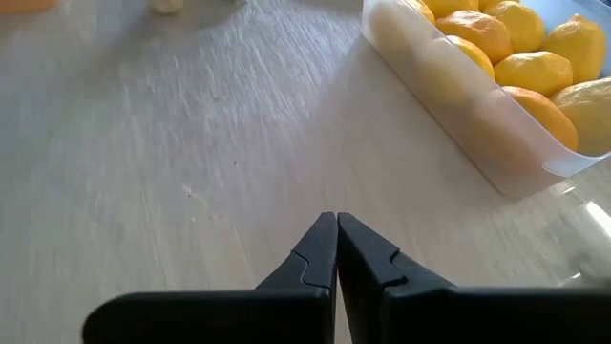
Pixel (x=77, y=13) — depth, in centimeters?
Roughly 31.6 centimeters

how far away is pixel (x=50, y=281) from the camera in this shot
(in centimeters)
Roughly 17.8 centimeters

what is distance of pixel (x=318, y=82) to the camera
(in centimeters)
Roughly 29.1 centimeters

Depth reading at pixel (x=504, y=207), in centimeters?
Roughly 23.5 centimeters

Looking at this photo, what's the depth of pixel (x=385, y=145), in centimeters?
Roughly 25.7 centimeters

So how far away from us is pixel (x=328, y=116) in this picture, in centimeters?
Roughly 26.9 centimeters

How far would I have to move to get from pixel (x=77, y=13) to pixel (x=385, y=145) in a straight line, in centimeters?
Roughly 34.0 centimeters

